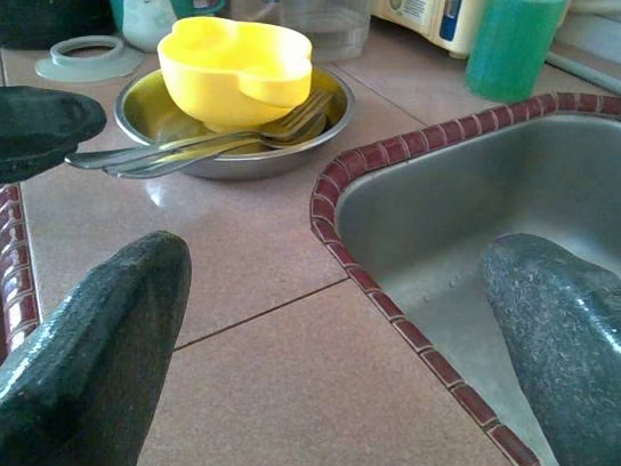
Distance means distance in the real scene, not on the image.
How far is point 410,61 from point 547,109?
5.30 inches

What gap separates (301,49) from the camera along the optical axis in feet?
1.067

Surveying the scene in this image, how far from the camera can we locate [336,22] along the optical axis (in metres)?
0.424

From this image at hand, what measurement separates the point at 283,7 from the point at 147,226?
29.7 centimetres

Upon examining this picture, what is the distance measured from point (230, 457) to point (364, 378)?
0.200 feet

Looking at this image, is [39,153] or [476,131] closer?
[39,153]

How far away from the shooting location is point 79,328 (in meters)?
0.063

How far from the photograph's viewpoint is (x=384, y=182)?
33.3 cm

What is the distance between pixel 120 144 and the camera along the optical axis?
31.6 centimetres

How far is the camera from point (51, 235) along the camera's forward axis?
247mm

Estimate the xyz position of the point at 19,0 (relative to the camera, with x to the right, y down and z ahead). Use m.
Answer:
(-0.271, -0.217, 0.410)

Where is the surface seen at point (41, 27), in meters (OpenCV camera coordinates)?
(-0.261, -0.199, 0.427)

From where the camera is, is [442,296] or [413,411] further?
[442,296]

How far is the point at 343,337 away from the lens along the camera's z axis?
20.5cm

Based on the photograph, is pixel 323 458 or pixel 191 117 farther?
pixel 191 117

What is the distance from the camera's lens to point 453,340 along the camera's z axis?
0.394m

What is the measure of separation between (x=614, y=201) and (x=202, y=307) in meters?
0.388

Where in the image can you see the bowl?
(234,63)
